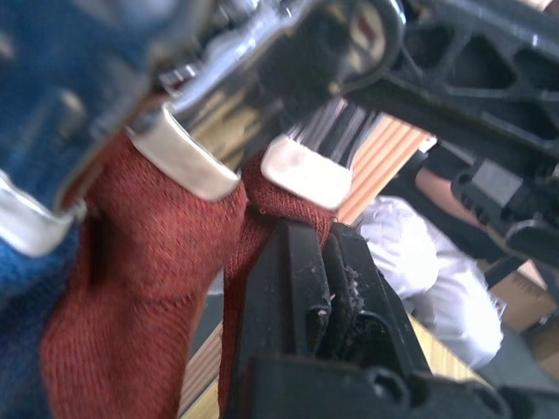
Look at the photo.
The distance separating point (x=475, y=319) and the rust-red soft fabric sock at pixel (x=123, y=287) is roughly 98.1 cm.
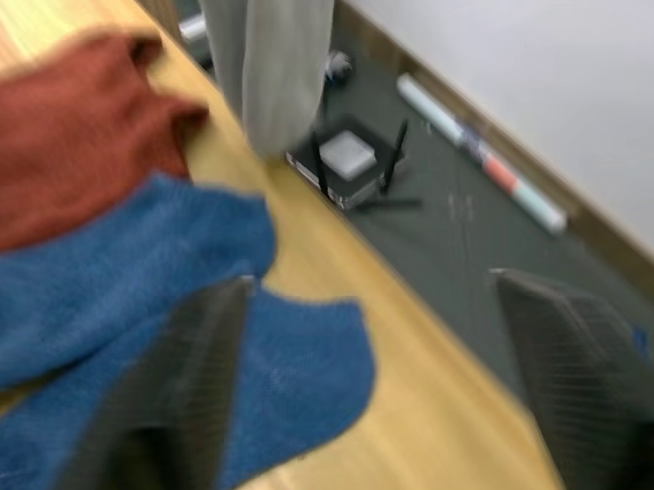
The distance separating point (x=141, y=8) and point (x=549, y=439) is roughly 43.3 cm.
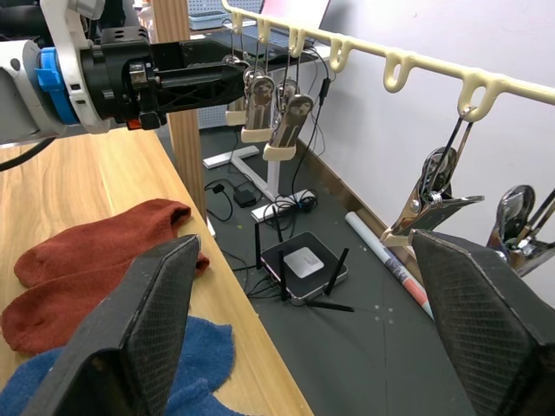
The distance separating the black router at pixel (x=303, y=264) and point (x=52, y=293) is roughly 85.8 cm.
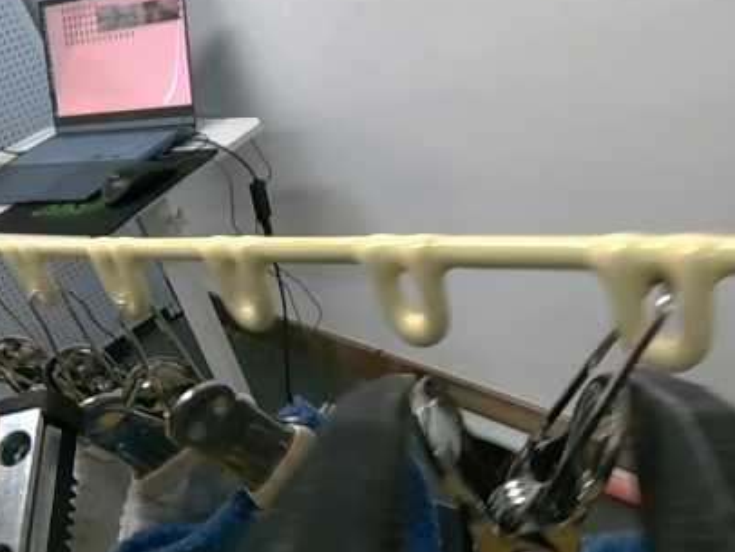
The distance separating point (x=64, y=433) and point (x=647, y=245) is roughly 11.7 cm.
